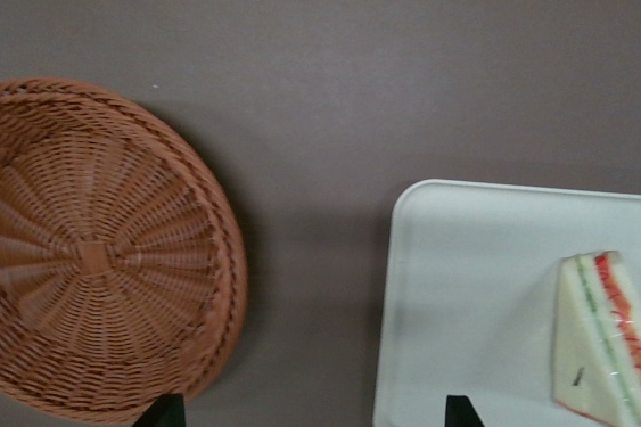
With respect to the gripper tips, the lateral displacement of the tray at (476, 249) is 4.9 in right.
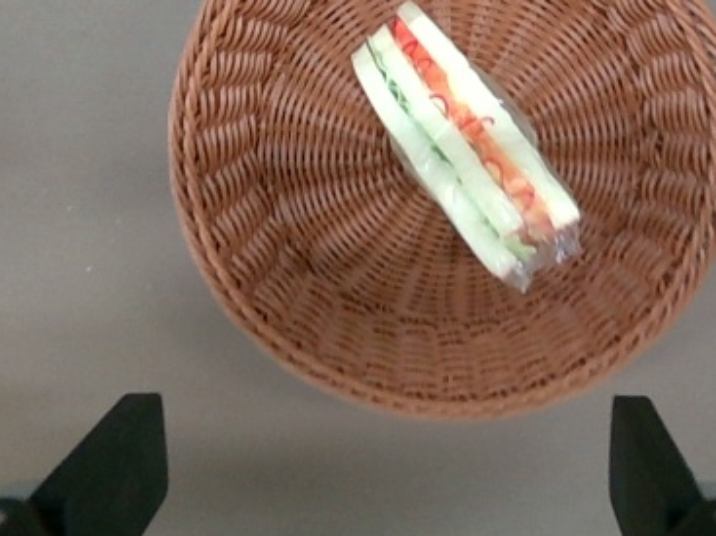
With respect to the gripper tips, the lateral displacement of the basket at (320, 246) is 2.4 in left.
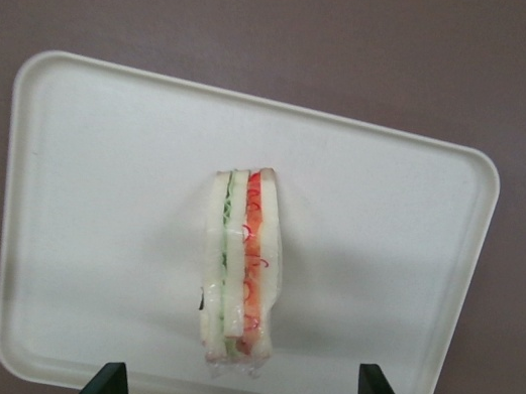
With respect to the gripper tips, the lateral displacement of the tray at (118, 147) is 4.3 in left.
